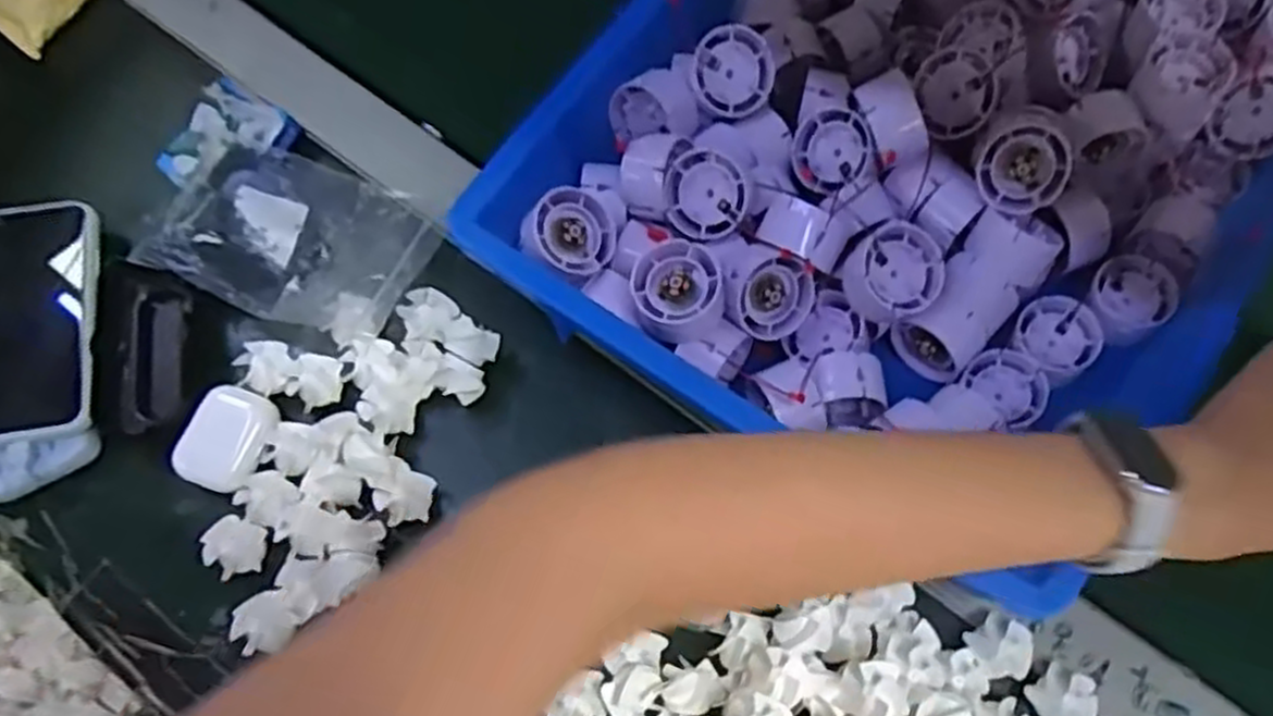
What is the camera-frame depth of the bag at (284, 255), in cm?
49.9
